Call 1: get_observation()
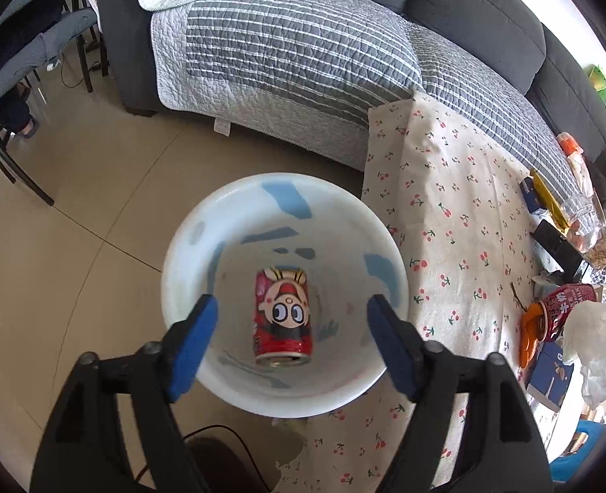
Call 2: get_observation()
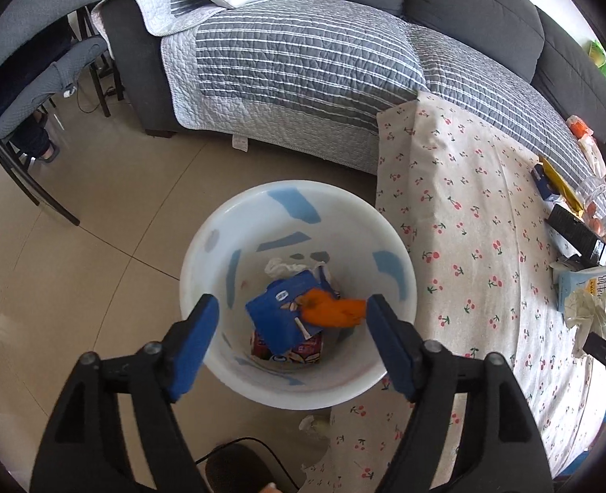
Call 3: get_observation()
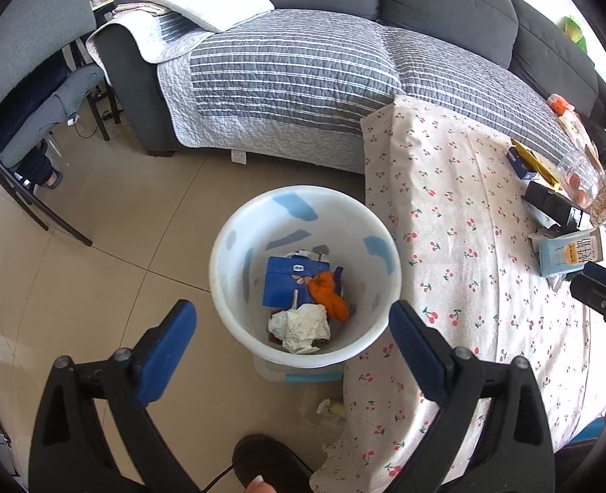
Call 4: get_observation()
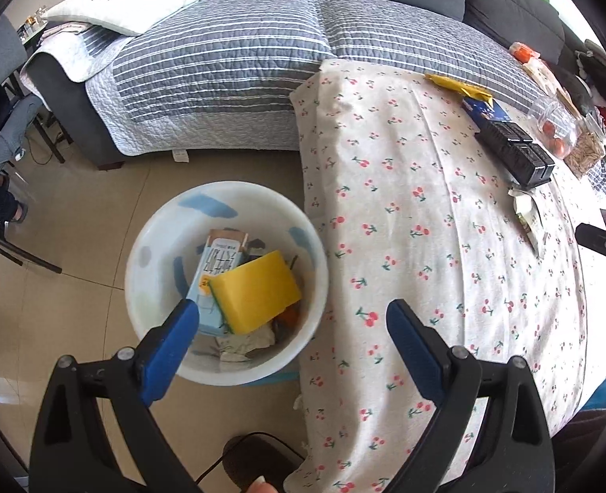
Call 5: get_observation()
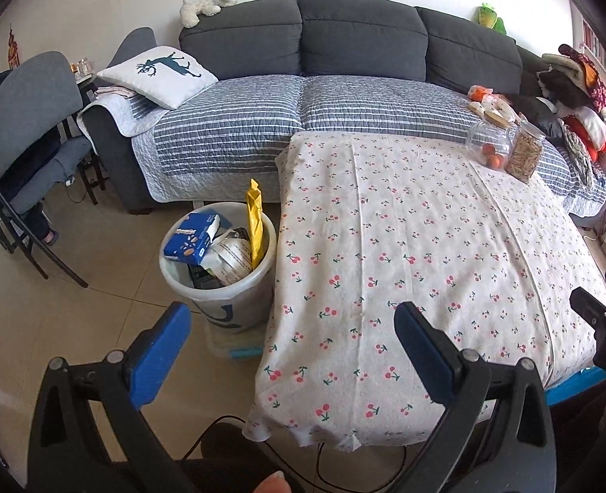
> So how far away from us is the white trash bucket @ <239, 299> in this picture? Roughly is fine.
33 cm.
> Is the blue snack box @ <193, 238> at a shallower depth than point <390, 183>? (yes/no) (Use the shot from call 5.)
Yes.
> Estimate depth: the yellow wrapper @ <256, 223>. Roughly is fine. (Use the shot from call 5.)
34 cm.
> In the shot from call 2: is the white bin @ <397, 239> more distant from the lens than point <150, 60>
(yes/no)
No.
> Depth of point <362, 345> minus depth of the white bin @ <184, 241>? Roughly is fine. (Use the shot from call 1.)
4 cm.
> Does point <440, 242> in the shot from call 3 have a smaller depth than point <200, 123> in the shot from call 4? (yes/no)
Yes.
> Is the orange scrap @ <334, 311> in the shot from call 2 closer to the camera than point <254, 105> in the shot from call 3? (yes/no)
Yes.
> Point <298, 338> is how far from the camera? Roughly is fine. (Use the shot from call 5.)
25 cm.
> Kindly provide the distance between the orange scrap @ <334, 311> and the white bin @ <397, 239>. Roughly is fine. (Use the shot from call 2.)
10 cm.
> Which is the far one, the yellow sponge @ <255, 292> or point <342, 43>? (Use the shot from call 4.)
Point <342, 43>.
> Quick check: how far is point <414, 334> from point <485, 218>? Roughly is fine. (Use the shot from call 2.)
21 cm.
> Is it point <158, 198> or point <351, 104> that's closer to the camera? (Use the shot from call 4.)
Point <351, 104>.
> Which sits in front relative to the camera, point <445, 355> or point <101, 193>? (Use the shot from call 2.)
Point <445, 355>.
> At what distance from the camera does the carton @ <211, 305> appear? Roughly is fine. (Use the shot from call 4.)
22 cm.
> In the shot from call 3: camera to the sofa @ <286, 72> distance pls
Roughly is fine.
38 cm.
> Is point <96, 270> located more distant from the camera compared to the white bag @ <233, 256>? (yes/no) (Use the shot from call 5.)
Yes.
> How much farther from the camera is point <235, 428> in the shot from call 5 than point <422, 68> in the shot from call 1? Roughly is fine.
9 cm.
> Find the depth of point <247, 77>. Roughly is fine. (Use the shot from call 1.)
38 cm.
